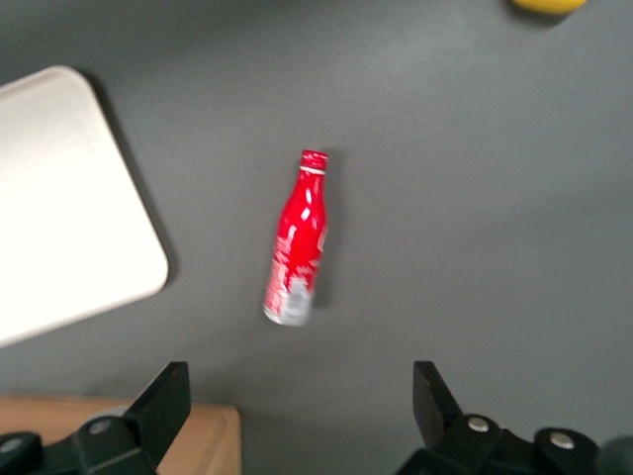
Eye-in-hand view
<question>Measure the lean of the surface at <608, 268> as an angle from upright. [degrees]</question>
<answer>90°</answer>
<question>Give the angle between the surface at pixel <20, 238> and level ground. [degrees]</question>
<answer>0°</answer>
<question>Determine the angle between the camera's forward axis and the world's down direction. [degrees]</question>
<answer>12°</answer>
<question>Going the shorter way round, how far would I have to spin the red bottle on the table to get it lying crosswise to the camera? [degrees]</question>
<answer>79°</answer>
